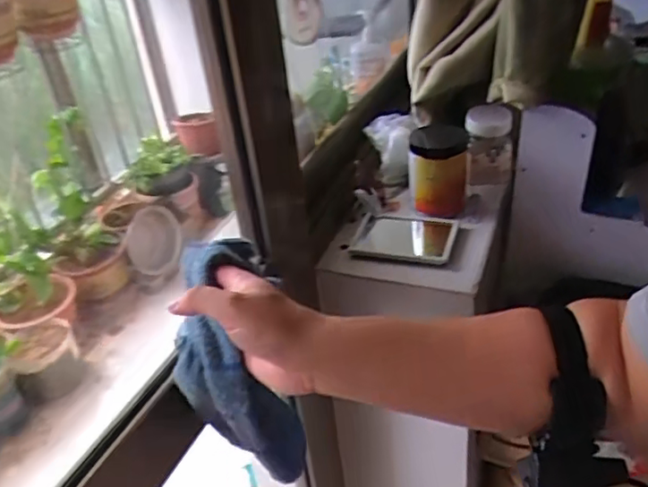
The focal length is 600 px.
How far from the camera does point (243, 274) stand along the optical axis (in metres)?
0.48

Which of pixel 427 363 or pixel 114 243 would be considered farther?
pixel 114 243

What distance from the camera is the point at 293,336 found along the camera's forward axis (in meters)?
0.43

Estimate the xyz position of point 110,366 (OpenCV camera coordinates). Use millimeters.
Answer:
(-742, 428, 2102)

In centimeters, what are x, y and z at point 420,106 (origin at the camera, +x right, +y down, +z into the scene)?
(14.9, -21.3, 93.8)

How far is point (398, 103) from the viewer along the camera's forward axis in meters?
1.16

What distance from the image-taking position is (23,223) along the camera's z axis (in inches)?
84.21

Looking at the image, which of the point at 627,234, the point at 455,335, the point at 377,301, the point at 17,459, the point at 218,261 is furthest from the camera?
the point at 17,459

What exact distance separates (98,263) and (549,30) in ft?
5.98

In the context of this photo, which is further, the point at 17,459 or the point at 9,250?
the point at 9,250

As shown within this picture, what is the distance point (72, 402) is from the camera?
1.91 m

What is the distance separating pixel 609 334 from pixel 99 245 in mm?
2009

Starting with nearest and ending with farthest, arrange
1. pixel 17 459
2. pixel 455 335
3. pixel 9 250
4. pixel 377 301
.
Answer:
pixel 455 335
pixel 377 301
pixel 17 459
pixel 9 250

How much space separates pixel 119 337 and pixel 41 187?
60.0 cm

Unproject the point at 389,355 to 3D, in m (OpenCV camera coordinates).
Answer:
(0.048, 0.081, 0.437)

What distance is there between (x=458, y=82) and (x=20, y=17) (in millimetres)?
1354

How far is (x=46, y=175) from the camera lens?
2094 millimetres

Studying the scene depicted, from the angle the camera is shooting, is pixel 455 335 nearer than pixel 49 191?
Yes

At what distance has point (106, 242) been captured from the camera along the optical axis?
219.1 centimetres

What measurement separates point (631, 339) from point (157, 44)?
256.3 centimetres

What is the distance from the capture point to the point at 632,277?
34.50 inches

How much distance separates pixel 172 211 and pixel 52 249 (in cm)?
48.4

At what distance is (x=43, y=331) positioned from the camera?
6.554 feet
